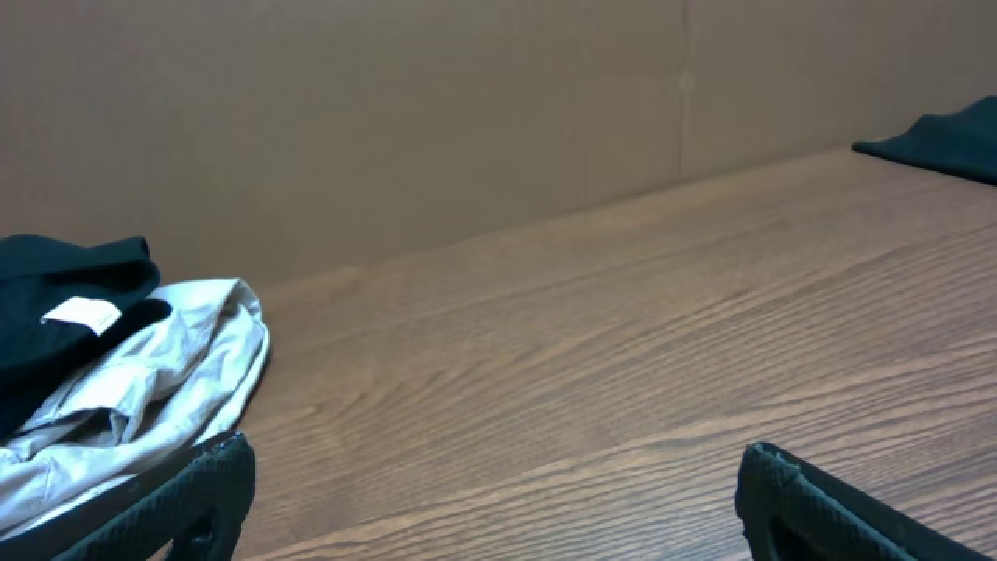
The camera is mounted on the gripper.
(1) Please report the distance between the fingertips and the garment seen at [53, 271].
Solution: Roughly 43.6 cm
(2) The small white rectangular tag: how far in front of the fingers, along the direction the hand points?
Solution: Roughly 21.1 cm
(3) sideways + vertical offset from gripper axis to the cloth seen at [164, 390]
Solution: Left 23.8 cm / down 15.3 cm
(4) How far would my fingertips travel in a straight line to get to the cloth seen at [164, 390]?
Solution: Roughly 35.5 cm
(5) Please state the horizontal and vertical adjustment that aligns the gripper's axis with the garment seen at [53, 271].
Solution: Left 33.4 cm / down 8.6 cm
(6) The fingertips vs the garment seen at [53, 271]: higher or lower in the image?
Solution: Lower
